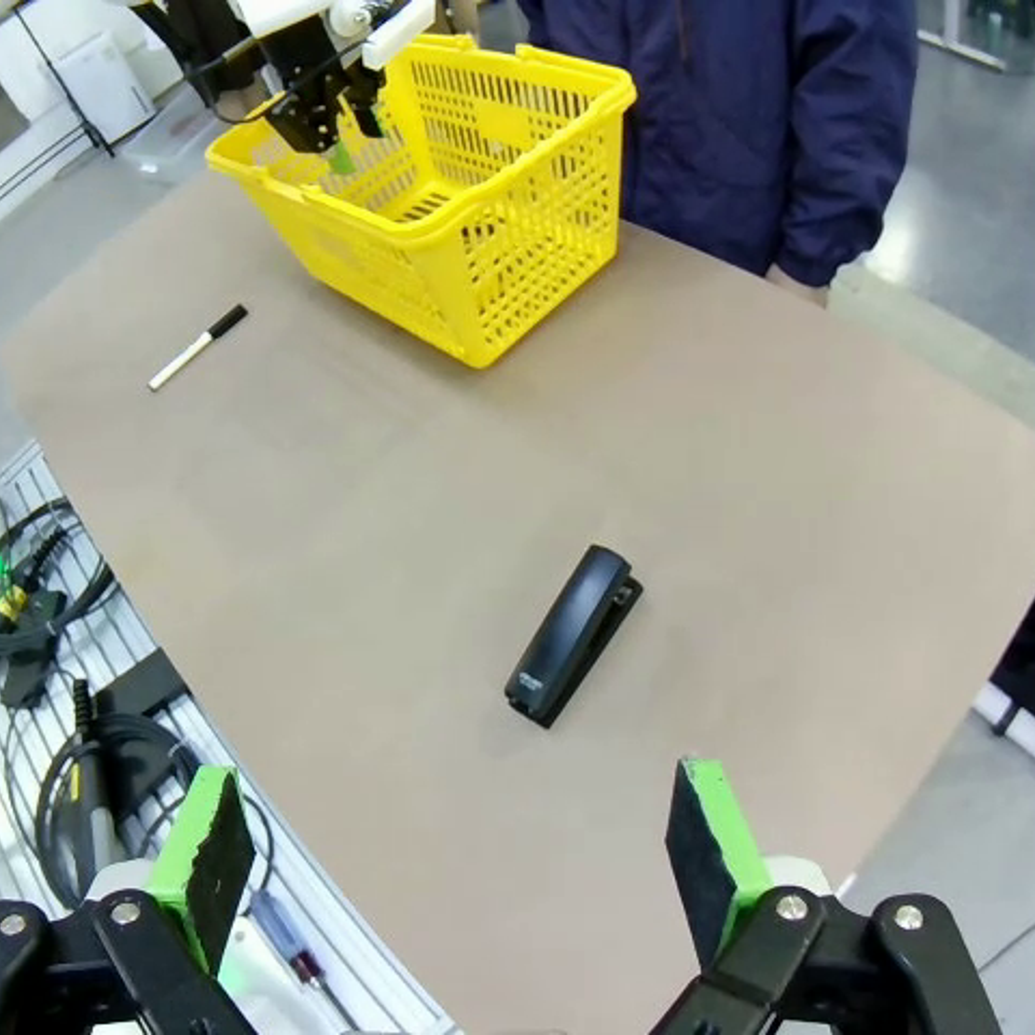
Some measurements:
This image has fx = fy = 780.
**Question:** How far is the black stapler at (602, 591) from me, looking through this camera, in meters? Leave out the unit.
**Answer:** 0.483

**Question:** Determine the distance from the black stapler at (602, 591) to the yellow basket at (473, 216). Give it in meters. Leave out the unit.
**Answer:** 0.274

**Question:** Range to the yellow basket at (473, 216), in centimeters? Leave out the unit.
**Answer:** 51.9

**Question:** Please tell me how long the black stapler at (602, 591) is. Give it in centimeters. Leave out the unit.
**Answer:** 11.5

